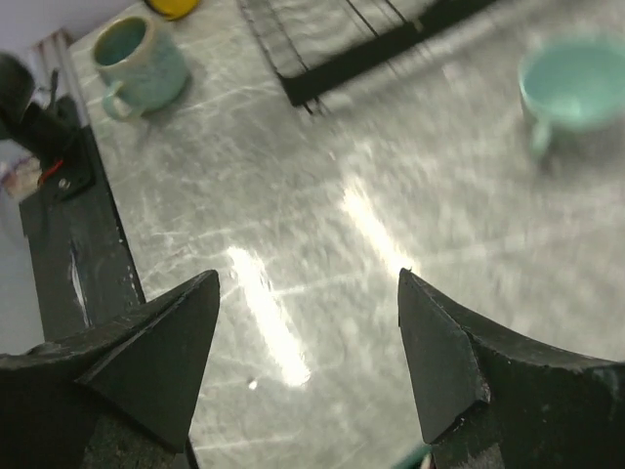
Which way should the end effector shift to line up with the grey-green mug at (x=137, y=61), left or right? Left
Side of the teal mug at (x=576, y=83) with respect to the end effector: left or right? Right
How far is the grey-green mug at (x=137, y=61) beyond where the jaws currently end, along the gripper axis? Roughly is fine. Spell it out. Thirty-seven centimetres
